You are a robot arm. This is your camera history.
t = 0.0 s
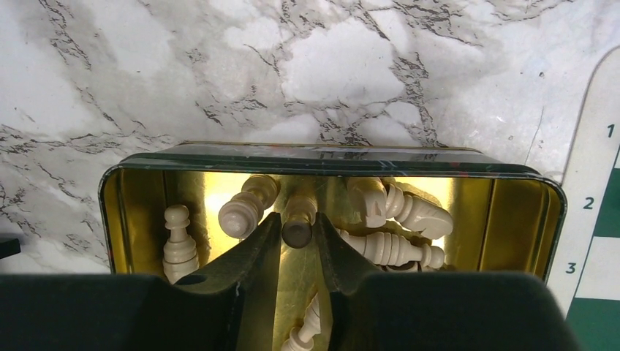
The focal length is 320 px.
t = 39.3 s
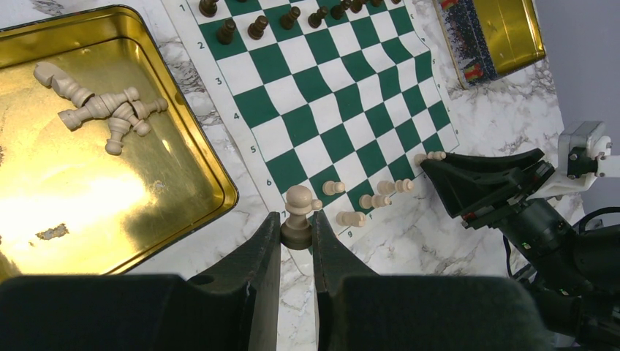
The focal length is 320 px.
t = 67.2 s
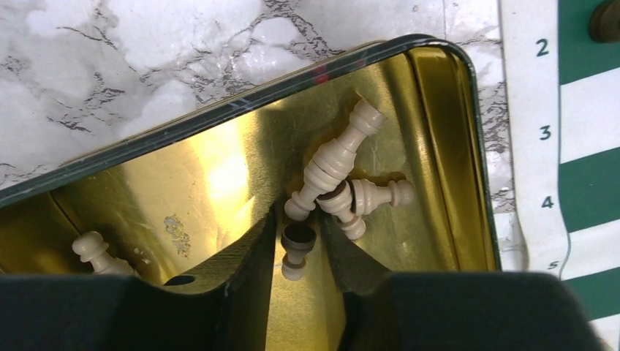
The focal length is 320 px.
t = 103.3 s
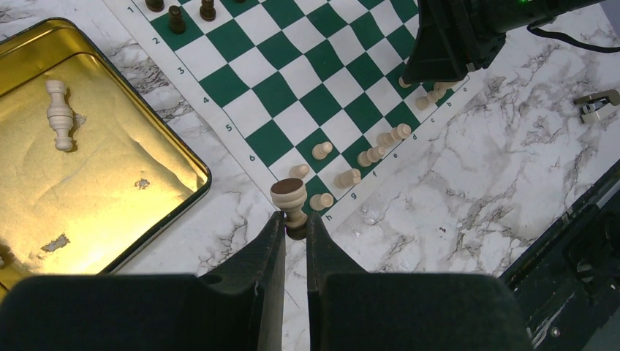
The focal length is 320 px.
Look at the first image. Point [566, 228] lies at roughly 16.6 centimeters from the camera.
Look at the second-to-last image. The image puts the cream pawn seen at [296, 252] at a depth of 14.1 centimeters.
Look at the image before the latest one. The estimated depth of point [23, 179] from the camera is 14.4 centimeters.
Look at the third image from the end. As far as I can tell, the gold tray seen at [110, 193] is 25.6 centimeters from the camera.
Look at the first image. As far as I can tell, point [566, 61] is 14.7 centimeters from the camera.
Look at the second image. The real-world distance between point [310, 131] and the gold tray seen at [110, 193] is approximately 20.0 centimeters.
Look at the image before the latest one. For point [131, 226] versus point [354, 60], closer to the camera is point [354, 60].
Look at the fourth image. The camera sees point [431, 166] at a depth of 38.5 centimeters.
